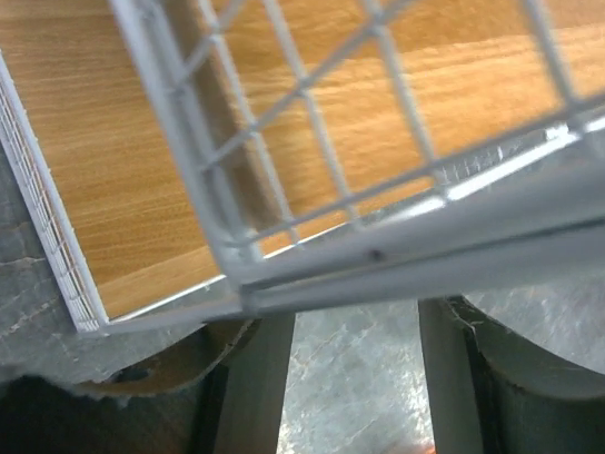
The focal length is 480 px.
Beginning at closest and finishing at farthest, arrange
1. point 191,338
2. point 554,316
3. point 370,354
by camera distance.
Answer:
point 191,338 < point 370,354 < point 554,316

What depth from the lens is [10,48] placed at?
27.5cm

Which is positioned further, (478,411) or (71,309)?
(71,309)

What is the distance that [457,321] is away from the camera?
0.097m

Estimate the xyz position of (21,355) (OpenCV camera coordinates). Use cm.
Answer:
(-14.3, 6.6, 26.5)

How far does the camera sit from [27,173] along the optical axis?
27.0 centimetres

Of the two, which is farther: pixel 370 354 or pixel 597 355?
pixel 597 355

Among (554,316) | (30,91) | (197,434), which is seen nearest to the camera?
(197,434)

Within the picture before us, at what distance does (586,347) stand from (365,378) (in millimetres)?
303

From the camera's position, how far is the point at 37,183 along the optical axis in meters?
0.268

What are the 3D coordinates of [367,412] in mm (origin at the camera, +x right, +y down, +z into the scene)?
(49, 137, 354)

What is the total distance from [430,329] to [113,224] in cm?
21.5

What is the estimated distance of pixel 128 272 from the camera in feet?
0.935

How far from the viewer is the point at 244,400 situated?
0.287ft

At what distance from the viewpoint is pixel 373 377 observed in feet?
1.184

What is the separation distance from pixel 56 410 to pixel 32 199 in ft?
0.861

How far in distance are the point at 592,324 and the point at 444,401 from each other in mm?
511

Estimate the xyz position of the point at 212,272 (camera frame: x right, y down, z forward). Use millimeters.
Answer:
(-54, 28, 308)

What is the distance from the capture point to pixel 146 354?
0.955 ft

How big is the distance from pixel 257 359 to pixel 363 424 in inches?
11.21

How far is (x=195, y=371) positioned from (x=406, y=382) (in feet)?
1.079

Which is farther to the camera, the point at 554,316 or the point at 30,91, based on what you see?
the point at 554,316

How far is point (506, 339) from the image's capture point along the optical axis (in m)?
0.087
